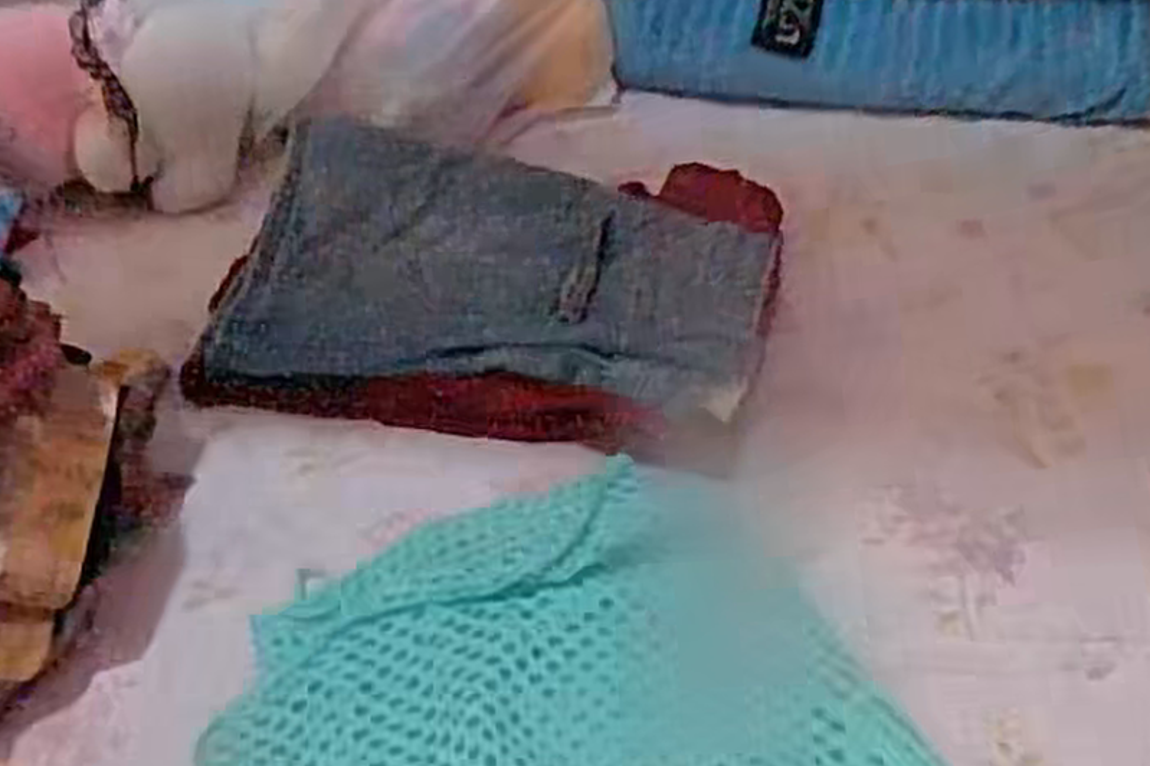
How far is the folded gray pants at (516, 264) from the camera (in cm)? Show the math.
Edges: (223, 279), (766, 341)
Real span: about 37.1 cm
Apparent span = sqrt((766 - 223)^2 + (341 - 279)^2) = 547 px
Focal length: about 1140 px
Depth = focal length * real span / apparent span = 1140 * 37.1 / 547 = 77.3 cm
